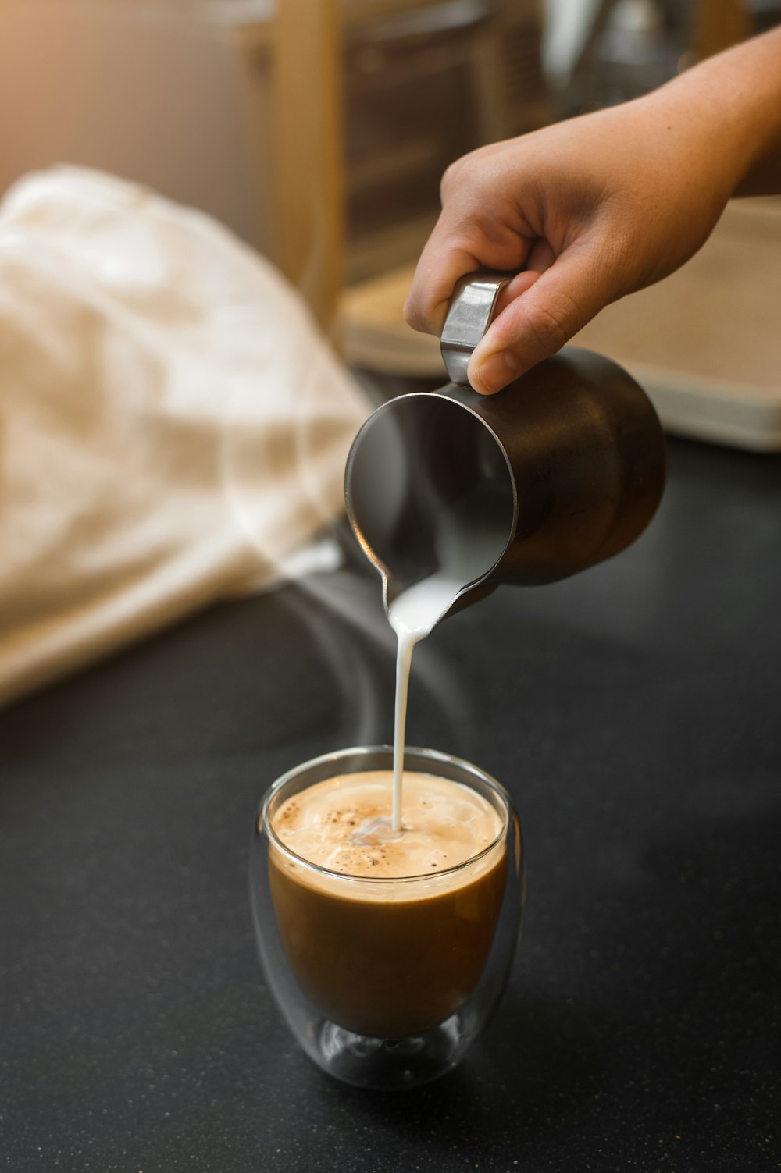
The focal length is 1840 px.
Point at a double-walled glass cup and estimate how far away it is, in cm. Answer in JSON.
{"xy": [386, 936], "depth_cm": 54.8}
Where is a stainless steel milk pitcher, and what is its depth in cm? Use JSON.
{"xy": [505, 464], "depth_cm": 60.1}
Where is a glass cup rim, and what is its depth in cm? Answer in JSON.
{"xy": [370, 750], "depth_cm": 60.5}
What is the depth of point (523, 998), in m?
0.614
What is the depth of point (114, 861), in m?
0.680
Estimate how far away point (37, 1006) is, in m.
0.608
